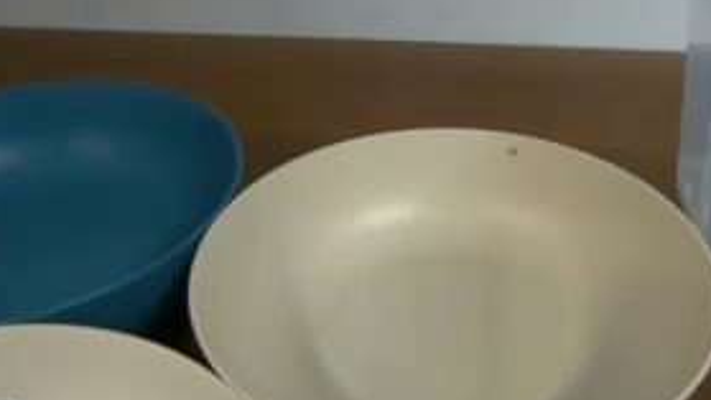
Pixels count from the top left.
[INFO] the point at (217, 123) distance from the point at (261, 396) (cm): 16.6
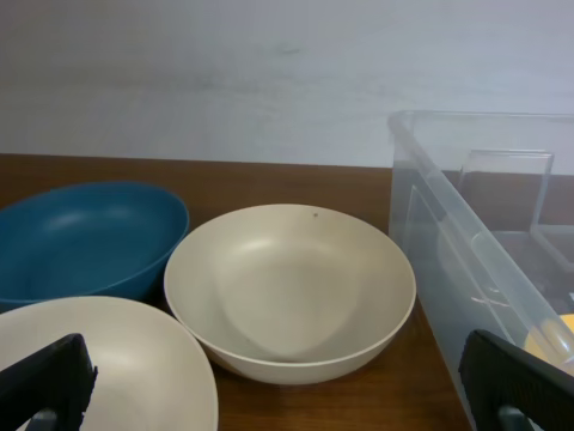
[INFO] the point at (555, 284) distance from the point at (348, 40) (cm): 39.0
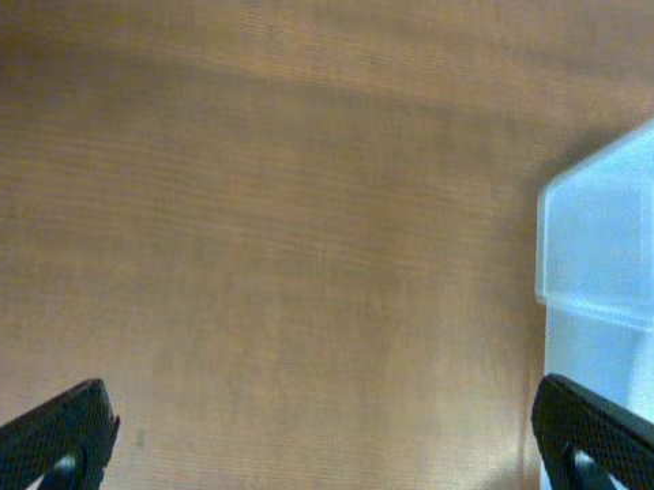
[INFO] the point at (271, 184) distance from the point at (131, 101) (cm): 9.7
